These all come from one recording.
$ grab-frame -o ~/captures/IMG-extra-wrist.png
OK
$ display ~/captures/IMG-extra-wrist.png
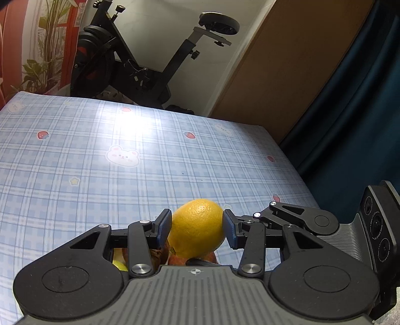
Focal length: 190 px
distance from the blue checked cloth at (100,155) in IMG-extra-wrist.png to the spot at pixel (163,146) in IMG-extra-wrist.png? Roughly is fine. 13cm.
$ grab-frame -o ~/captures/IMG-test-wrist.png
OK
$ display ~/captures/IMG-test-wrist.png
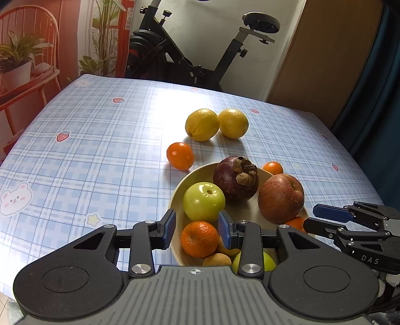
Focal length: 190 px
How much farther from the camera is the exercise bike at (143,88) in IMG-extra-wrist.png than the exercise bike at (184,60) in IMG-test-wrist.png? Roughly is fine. 14cm.
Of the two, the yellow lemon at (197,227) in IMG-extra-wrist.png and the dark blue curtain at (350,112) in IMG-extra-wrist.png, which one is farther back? The dark blue curtain.
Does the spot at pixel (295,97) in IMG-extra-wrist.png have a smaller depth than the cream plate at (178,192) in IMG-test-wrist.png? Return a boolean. False
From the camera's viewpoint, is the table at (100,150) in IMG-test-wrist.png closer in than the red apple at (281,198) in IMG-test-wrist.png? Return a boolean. False
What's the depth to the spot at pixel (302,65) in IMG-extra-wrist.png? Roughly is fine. 54cm.
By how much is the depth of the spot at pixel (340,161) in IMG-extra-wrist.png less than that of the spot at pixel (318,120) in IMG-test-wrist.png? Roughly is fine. 12cm.
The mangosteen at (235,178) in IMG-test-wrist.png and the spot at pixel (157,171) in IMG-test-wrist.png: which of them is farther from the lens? The spot at pixel (157,171) in IMG-test-wrist.png.
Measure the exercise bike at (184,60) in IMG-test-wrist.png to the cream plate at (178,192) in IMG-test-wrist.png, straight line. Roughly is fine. 84cm.
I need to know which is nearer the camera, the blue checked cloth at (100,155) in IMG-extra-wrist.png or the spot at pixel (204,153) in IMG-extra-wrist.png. The blue checked cloth at (100,155) in IMG-extra-wrist.png.
